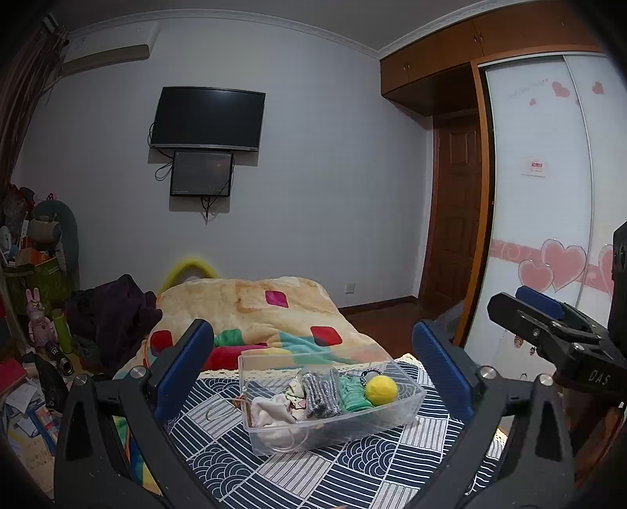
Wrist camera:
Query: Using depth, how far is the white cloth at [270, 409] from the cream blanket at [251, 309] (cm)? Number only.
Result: 55.0
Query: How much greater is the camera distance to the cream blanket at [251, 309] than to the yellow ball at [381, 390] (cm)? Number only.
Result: 49.6
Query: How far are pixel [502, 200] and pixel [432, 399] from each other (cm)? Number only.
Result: 122.9
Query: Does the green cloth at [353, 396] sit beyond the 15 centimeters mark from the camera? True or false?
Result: true
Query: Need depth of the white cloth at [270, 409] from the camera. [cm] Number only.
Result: 26.2
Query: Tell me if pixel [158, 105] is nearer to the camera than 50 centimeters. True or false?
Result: false
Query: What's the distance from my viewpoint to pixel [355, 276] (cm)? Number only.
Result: 207.6
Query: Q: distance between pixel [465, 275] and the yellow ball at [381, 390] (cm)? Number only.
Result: 195.4
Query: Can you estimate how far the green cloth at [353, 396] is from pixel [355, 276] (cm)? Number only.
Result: 180.3
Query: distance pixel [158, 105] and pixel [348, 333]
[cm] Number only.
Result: 168.0
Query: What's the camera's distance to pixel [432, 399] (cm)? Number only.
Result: 34.1
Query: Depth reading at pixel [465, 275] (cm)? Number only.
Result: 180.9
